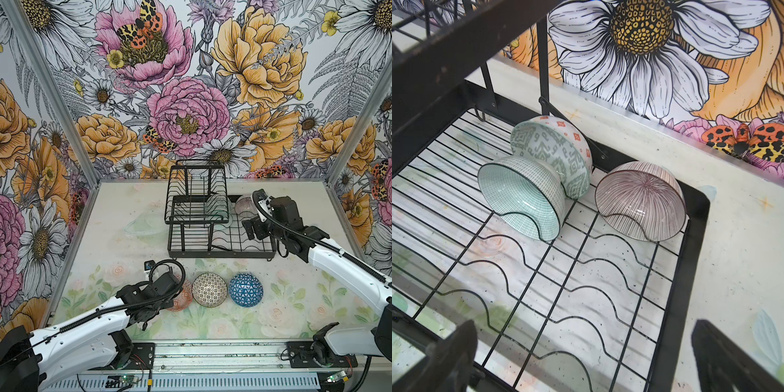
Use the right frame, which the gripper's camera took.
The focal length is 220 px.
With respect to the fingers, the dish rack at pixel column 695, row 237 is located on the right.
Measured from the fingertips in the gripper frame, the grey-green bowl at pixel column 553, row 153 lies 3.8 cm left, 2.1 cm up and 21.4 cm forward.
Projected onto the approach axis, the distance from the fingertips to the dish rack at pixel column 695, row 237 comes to 16.7 cm.
